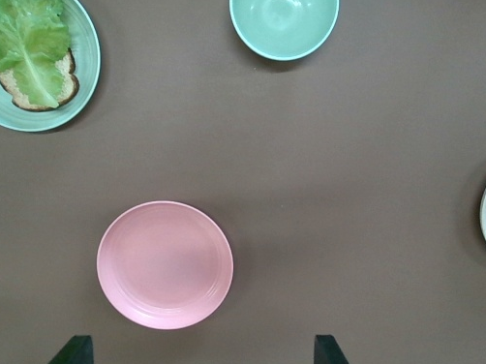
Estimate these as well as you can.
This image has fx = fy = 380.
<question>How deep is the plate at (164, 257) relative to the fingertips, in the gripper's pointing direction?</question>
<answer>40.3 cm</answer>
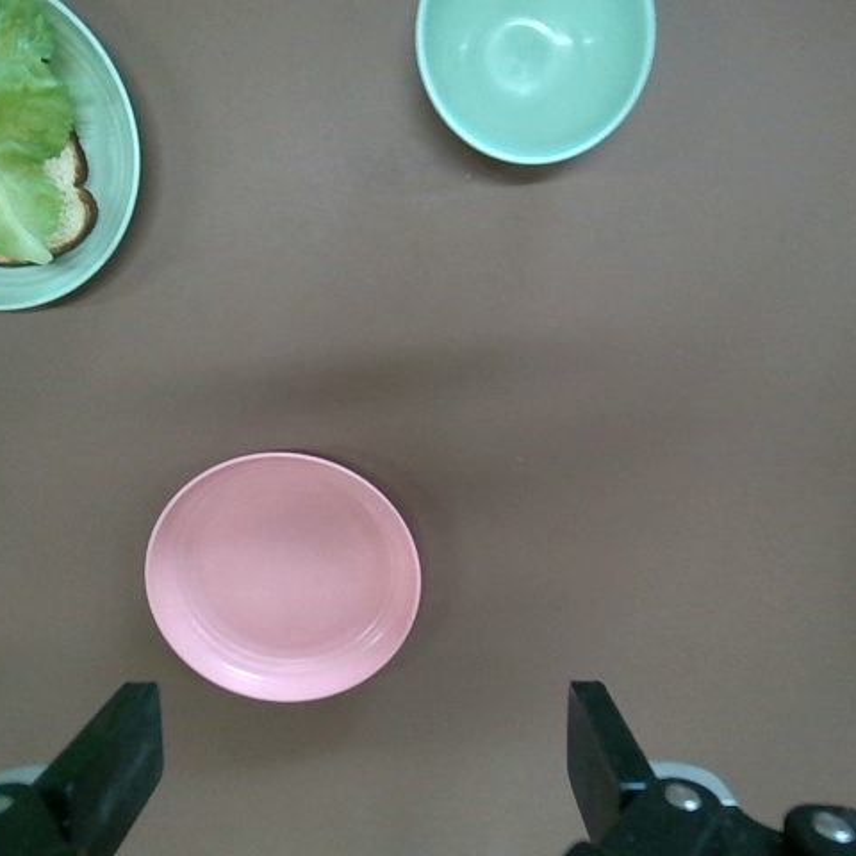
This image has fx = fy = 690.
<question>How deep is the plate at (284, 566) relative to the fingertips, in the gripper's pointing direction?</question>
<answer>35.4 cm</answer>
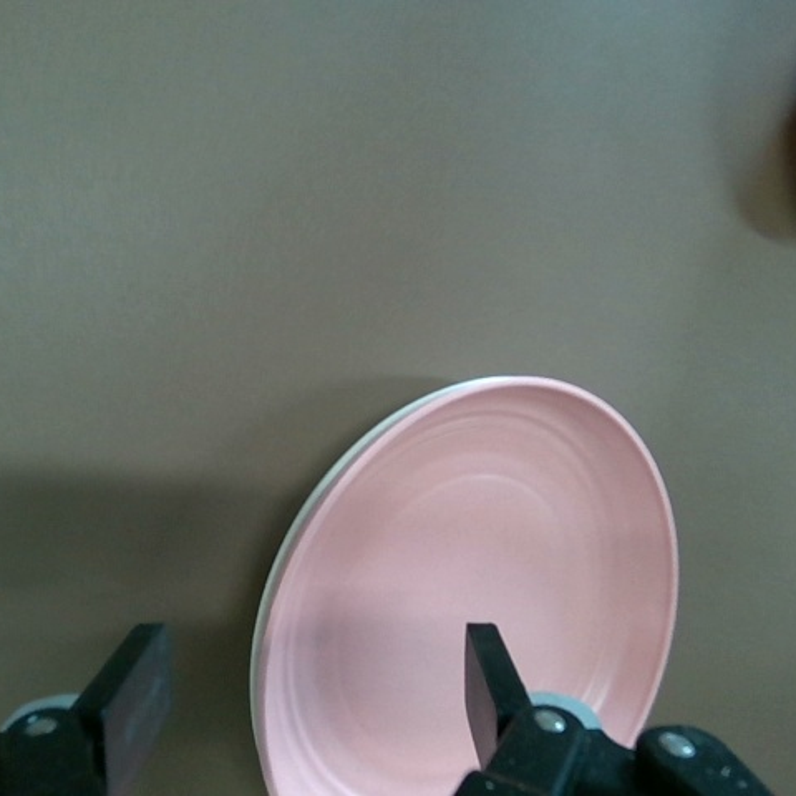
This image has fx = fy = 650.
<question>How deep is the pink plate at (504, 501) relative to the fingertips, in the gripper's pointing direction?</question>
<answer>10.3 cm</answer>
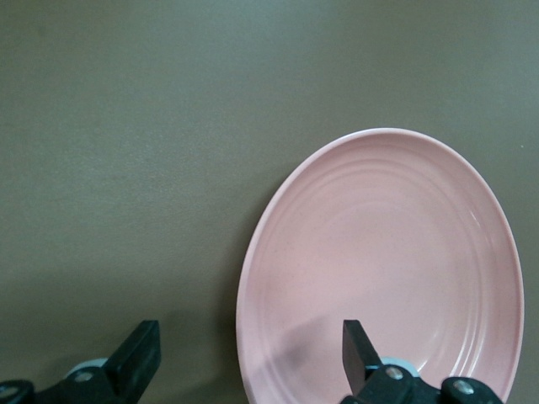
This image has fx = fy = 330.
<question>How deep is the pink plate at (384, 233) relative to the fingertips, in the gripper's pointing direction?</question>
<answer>4.6 cm</answer>
